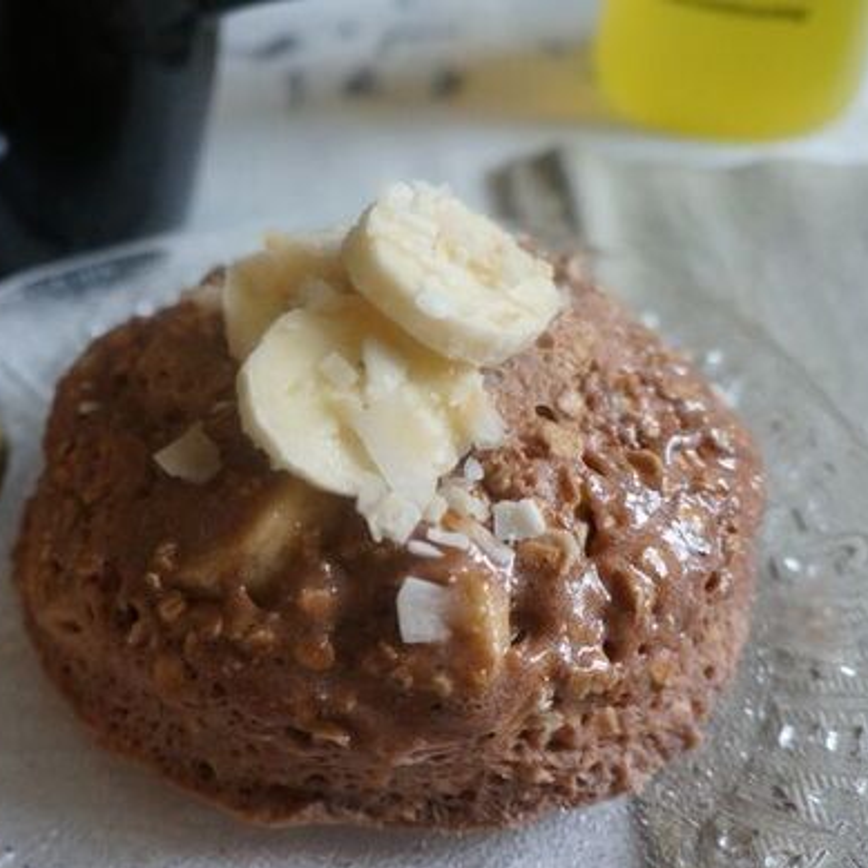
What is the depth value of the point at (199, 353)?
About 0.319 meters
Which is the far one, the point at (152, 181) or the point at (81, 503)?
The point at (152, 181)
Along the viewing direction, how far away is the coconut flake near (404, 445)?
About 0.291 meters
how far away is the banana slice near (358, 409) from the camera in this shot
About 0.291 meters
